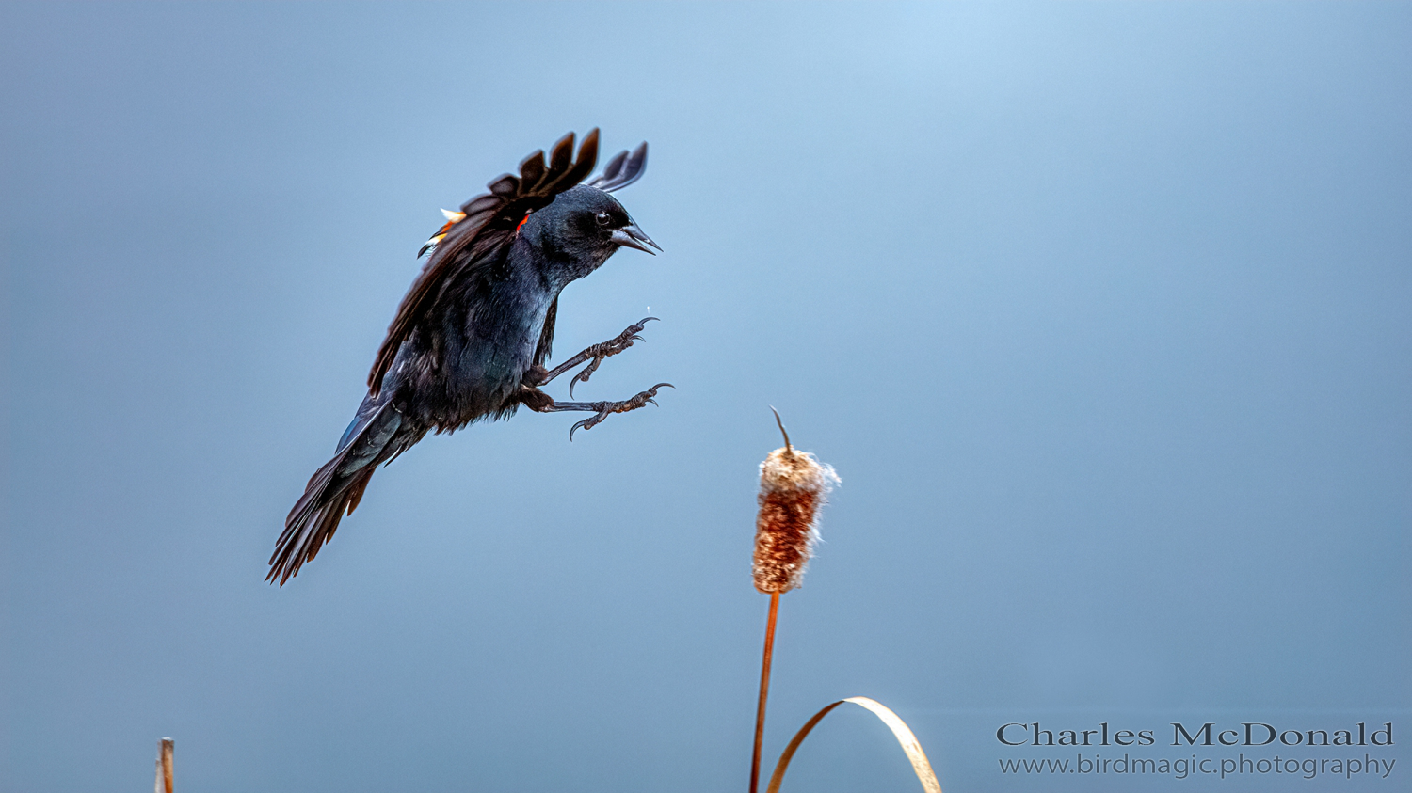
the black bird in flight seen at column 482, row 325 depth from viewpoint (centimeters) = 56.5
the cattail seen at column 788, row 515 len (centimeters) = 6.5
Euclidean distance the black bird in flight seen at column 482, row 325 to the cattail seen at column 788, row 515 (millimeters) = 156
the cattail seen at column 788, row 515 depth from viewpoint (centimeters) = 50.2
